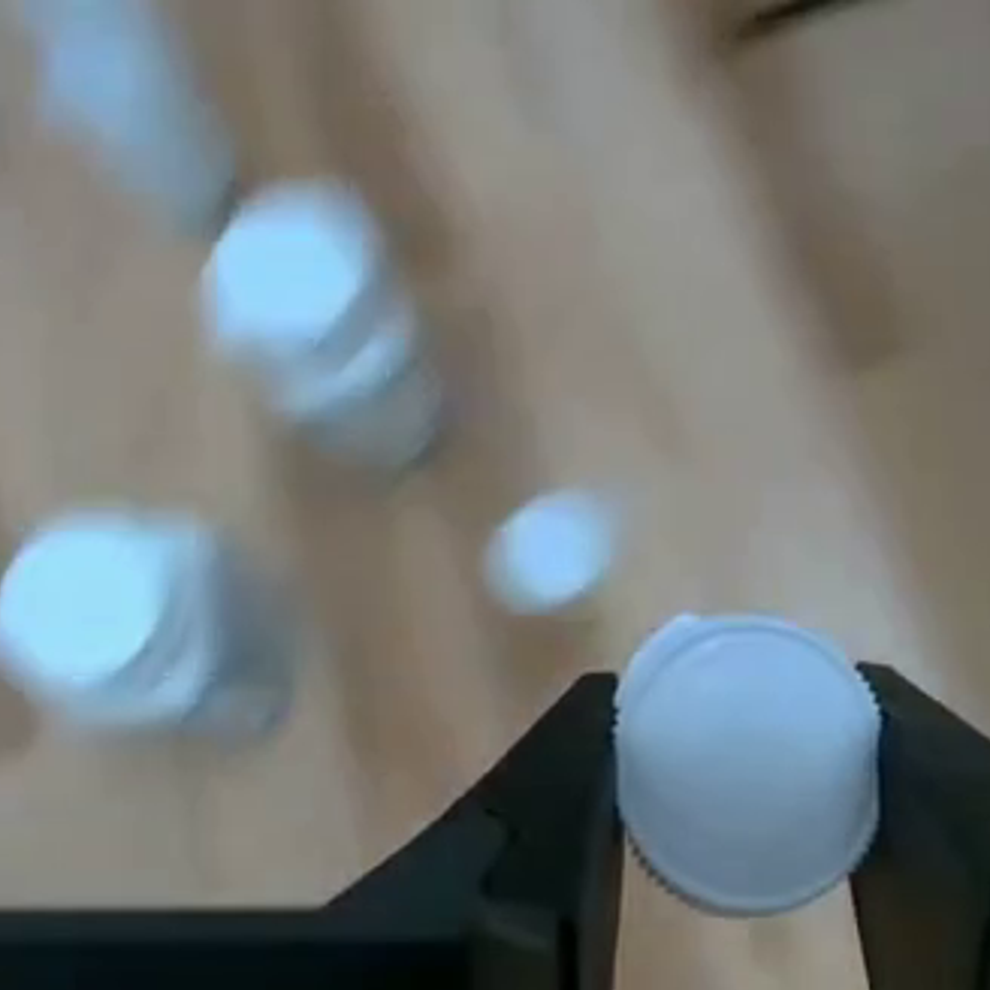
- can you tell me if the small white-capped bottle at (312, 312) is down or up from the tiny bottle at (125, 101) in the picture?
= down
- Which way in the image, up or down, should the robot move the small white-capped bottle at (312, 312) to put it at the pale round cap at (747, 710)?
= down
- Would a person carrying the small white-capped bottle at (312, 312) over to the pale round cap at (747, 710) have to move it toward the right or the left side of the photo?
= right
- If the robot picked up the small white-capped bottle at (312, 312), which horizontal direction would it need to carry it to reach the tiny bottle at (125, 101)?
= left
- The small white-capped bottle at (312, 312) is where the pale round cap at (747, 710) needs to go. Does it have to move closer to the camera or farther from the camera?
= farther
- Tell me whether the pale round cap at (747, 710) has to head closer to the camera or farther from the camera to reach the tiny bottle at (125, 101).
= farther
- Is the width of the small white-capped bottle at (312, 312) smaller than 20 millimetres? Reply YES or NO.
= NO
